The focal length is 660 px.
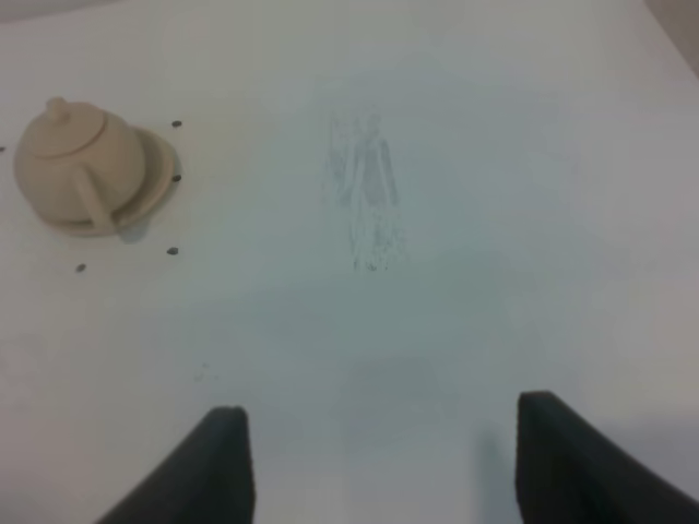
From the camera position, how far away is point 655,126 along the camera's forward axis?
1.646 ft

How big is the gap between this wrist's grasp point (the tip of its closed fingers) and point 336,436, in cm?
26.7

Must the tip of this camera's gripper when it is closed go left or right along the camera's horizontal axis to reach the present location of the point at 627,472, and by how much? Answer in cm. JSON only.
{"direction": "right", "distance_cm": 3.3}

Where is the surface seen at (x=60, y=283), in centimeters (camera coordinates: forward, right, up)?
(45.1, -19.6, -1.3)

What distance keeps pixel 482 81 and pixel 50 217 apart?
0.34 m

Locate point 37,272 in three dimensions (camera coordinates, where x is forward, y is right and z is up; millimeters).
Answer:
(457, -214, -6)

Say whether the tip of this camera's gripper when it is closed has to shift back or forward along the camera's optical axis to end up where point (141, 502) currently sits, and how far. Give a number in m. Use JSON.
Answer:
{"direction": "back", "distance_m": 0.034}

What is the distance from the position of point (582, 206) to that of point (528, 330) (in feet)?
0.36

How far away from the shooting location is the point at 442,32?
1.926 ft

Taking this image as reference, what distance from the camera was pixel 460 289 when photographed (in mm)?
429

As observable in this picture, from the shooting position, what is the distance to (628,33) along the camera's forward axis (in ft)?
1.86

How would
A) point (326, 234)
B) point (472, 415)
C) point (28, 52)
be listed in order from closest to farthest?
point (472, 415), point (326, 234), point (28, 52)

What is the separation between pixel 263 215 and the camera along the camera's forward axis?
0.48 meters

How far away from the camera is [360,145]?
512 millimetres

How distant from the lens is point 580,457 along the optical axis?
0.297 ft

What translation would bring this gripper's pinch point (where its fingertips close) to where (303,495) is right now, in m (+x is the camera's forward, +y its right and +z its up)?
(0.240, -0.029, -0.095)

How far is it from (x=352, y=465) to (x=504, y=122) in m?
0.29

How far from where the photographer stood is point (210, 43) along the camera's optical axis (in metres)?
0.60

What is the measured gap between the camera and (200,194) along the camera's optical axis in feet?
1.61

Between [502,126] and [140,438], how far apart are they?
0.34 metres

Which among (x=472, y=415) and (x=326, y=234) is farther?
(x=326, y=234)

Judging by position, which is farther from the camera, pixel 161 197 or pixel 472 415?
pixel 161 197

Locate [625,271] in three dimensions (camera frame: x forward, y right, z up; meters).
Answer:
(0.429, 0.175, -0.005)

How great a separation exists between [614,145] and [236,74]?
0.31 metres

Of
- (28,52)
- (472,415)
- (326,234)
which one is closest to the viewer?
(472,415)

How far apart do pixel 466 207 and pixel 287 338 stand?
0.517 feet
